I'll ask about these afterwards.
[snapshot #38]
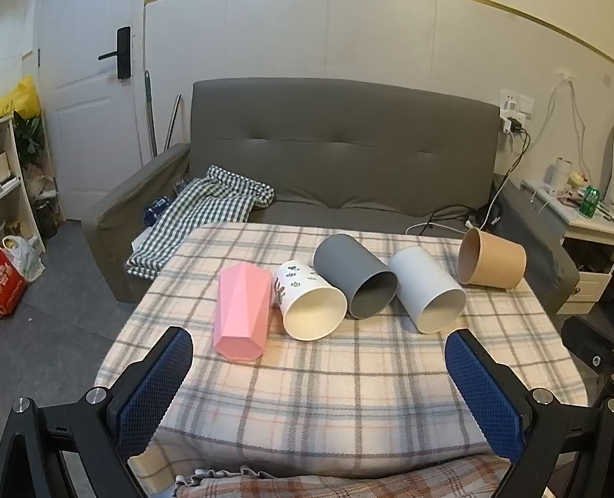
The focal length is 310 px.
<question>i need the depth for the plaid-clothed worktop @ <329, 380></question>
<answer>~29.2 cm</answer>
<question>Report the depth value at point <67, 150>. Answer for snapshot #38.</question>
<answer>~132.3 cm</answer>
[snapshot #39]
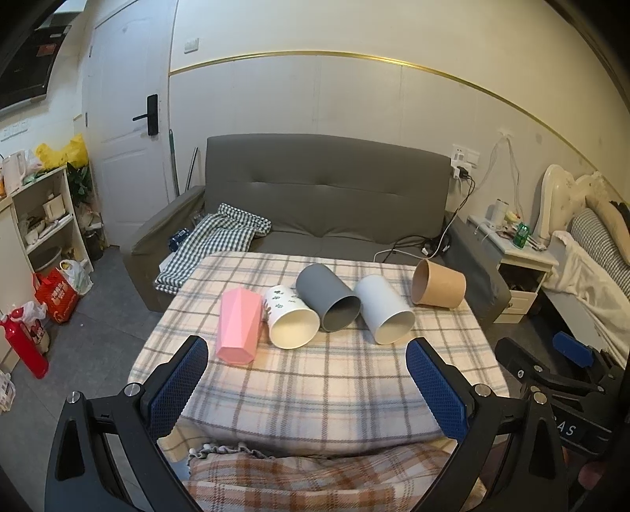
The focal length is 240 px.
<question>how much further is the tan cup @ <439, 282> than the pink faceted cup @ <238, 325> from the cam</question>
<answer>~8.0 cm</answer>
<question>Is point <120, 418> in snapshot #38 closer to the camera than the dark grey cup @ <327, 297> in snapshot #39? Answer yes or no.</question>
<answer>yes</answer>
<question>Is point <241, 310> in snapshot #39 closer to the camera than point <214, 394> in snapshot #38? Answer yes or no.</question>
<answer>no</answer>
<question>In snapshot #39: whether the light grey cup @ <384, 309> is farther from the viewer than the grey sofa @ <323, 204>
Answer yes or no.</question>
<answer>no</answer>
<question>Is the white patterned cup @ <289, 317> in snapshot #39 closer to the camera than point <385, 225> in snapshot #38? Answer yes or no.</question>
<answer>yes</answer>
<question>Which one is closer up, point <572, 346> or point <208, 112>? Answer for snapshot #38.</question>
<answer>point <572, 346></answer>
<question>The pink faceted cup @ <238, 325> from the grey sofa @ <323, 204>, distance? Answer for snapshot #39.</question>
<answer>~83.9 cm</answer>
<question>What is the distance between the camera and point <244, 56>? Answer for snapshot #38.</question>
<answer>~100.2 cm</answer>
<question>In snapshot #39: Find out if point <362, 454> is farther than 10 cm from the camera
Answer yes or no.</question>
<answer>yes</answer>
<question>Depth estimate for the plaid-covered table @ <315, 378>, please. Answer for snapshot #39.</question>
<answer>~29.9 cm</answer>
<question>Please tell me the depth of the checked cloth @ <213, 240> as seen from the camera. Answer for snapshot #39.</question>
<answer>~88.7 cm</answer>
